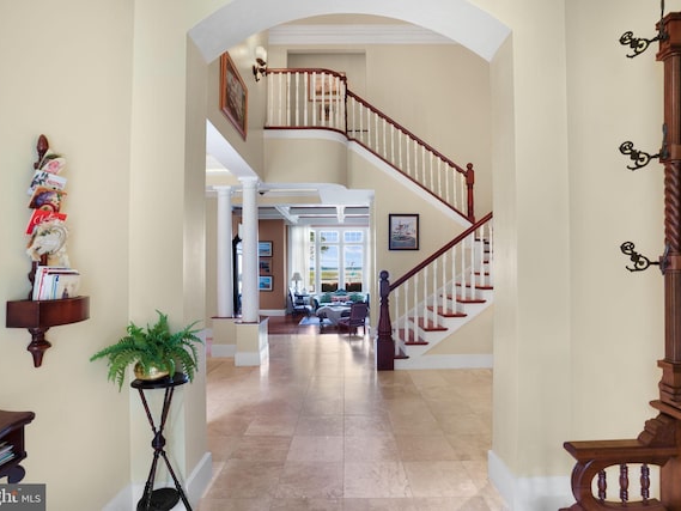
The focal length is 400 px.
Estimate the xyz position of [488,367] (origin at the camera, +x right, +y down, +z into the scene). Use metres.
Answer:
(2.06, 1.56, 5.54)

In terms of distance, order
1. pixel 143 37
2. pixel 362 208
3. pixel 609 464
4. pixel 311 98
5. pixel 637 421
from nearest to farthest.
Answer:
pixel 609 464, pixel 637 421, pixel 143 37, pixel 311 98, pixel 362 208

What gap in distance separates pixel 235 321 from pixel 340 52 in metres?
6.02

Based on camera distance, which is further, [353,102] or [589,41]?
[353,102]

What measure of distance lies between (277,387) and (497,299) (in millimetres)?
3069

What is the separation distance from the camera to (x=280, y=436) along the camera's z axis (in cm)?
339

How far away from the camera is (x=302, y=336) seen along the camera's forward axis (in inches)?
329

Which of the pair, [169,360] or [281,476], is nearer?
[169,360]

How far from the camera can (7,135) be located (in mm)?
1613

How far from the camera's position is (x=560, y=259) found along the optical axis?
2.34 metres

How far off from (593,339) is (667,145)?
109 cm

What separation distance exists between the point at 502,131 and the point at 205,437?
2795 mm

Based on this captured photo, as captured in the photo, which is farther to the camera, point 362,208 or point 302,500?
point 362,208

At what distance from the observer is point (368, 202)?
27.9ft

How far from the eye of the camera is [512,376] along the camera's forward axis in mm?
2355

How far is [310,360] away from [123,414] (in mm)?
3953

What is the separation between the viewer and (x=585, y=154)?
2.21 metres

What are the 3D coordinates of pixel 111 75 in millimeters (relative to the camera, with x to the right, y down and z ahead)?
(-1255, -986, 2217)

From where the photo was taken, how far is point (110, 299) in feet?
7.25

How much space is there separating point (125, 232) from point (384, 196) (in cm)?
525

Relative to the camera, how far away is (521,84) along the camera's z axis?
7.76 ft

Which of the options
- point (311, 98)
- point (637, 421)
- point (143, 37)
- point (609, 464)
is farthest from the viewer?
point (311, 98)

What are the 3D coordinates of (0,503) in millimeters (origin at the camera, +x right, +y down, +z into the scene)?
(-1165, 849, 1388)
